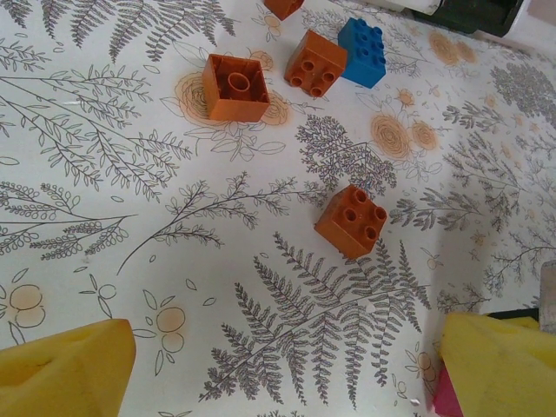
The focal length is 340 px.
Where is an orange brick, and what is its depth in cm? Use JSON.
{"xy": [352, 221], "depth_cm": 19.1}
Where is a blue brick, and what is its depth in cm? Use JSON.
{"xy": [360, 39], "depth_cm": 26.1}
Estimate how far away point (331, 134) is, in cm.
24.3
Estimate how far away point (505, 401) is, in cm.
6.8
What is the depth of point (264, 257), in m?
0.187
